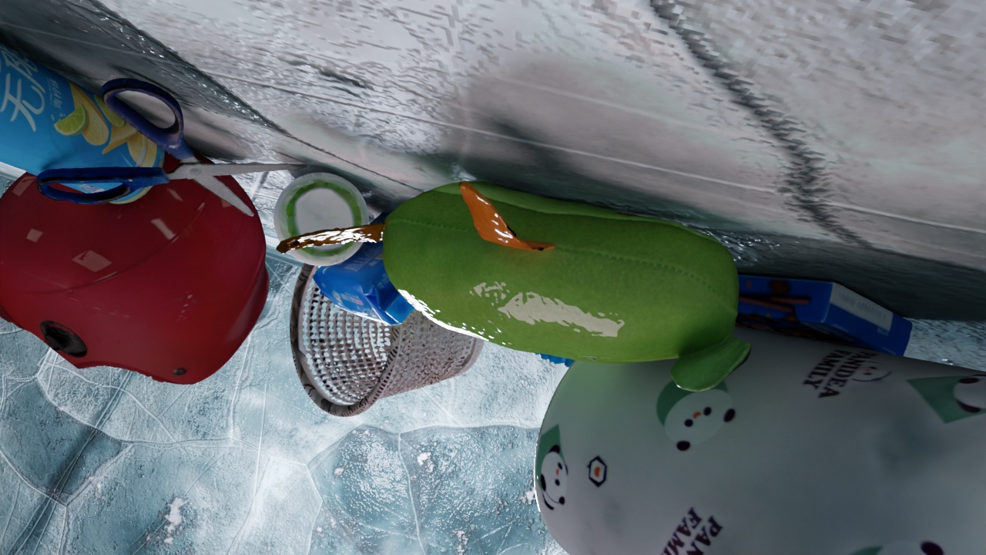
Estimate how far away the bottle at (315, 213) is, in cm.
59.3
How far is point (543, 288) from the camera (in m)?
0.35
